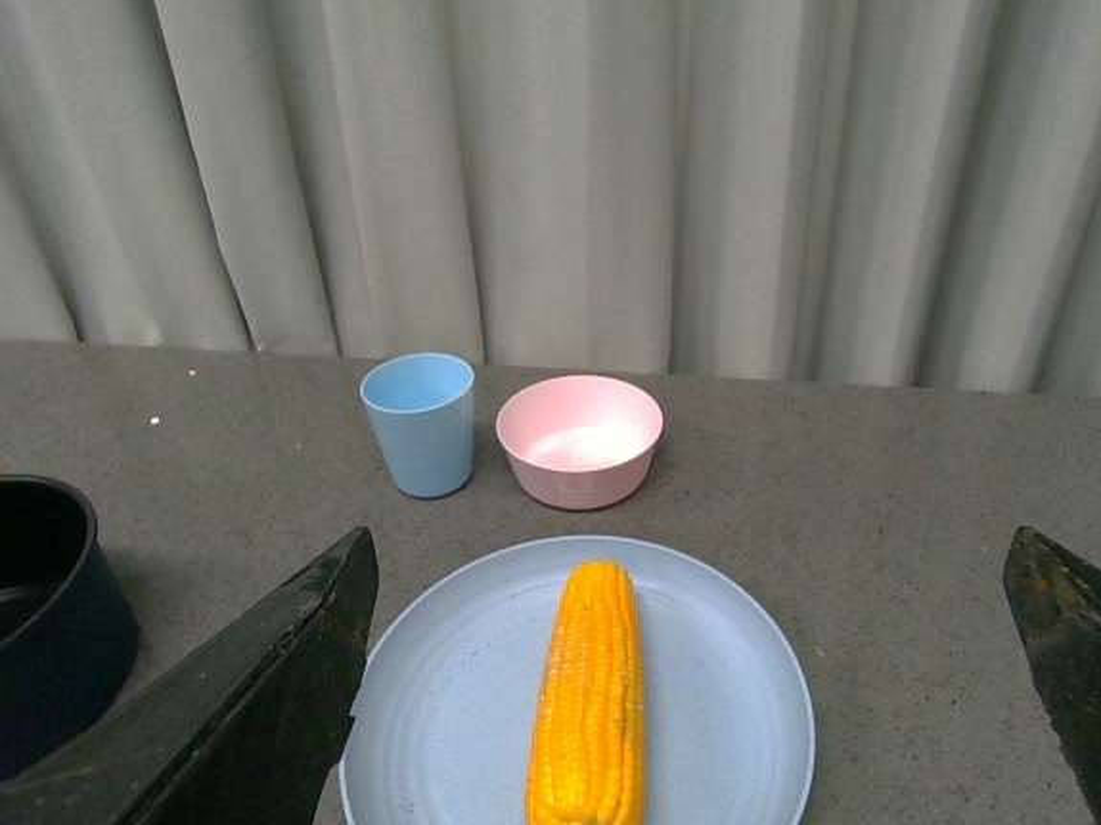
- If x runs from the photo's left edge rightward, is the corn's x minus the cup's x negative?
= no
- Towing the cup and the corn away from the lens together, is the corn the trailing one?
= yes
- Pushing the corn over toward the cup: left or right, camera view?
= left
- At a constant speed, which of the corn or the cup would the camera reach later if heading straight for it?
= the cup
